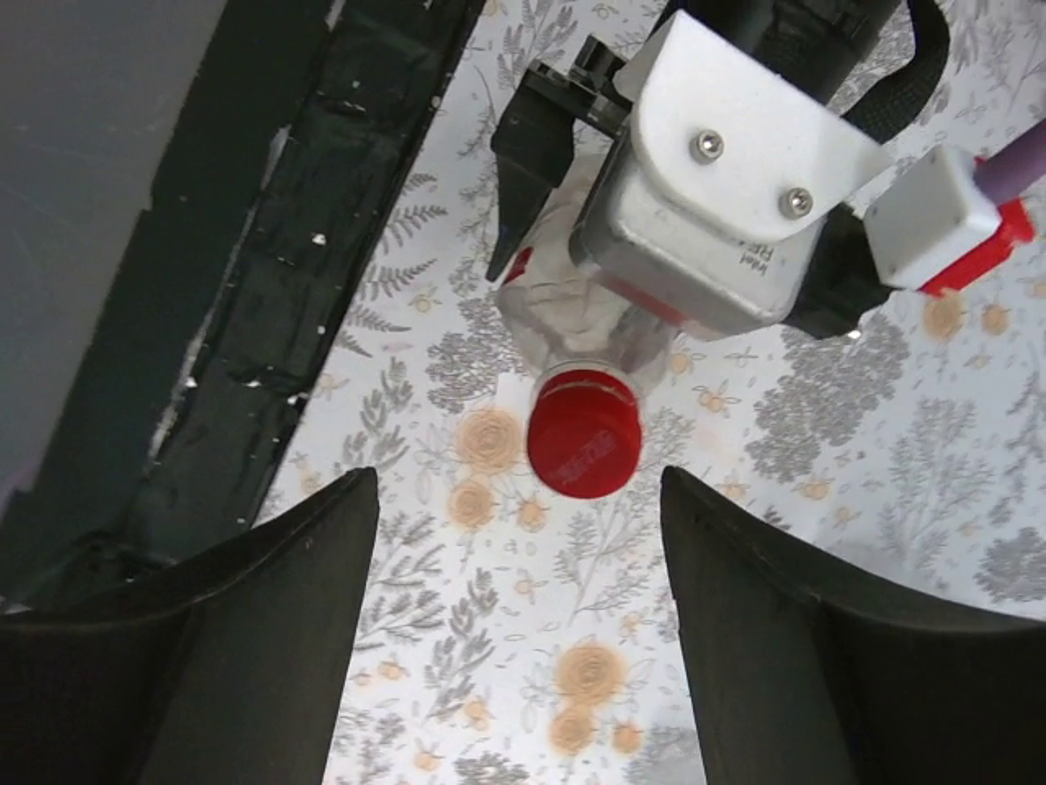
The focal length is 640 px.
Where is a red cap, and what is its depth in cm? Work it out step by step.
Location: (582, 432)
Opposite edges: (584, 370), (584, 497)
Size in the image = 497 - 370 = 127 px
Real size ~ 3.3 cm
Distance from the camera = focal length * real size / size in the image = 640 * 3.3 / 127 = 16.6 cm
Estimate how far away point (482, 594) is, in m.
0.409
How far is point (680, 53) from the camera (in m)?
0.112
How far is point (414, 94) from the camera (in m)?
0.369
